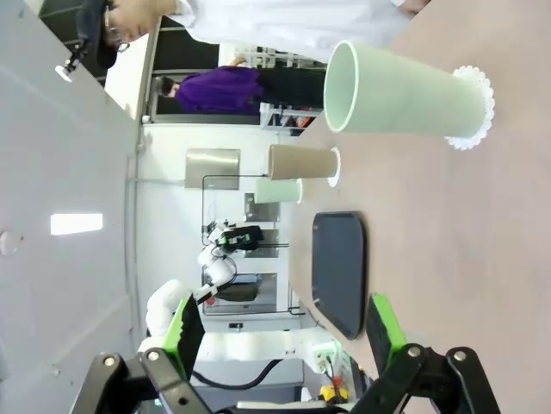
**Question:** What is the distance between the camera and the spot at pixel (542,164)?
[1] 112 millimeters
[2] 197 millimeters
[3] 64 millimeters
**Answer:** [2] 197 millimeters

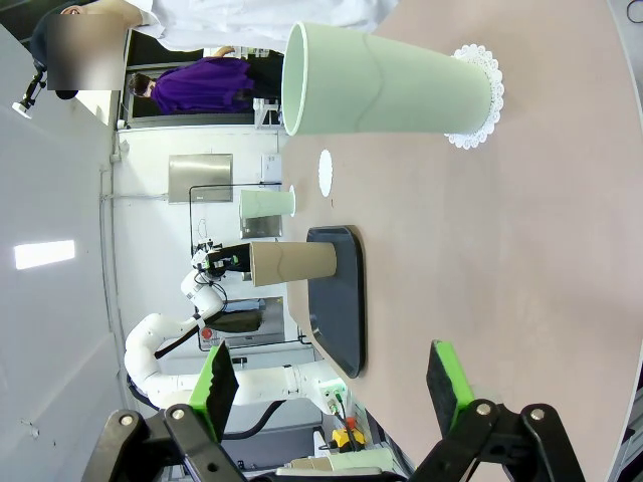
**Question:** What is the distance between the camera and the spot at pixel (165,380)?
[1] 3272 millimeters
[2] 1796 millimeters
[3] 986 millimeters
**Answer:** [3] 986 millimeters

